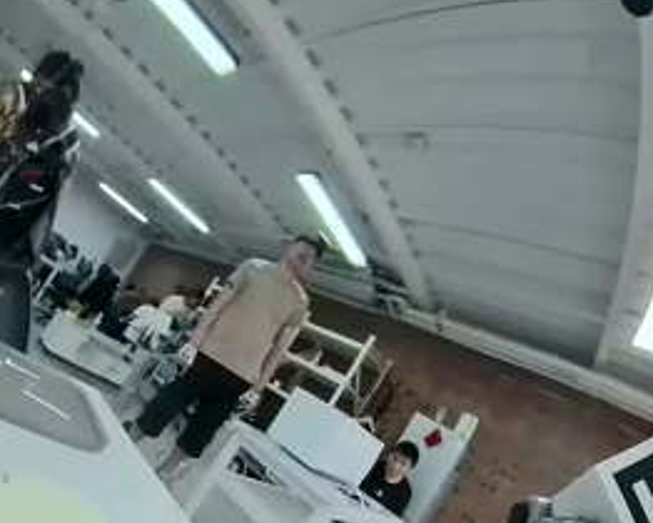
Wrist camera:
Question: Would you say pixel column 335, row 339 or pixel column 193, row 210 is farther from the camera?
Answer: pixel column 193, row 210

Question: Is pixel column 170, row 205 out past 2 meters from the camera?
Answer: yes

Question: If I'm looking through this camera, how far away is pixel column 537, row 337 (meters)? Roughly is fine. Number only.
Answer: 3.6

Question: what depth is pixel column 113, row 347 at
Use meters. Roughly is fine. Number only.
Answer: 3.2

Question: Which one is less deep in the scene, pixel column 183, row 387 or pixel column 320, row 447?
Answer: pixel column 320, row 447

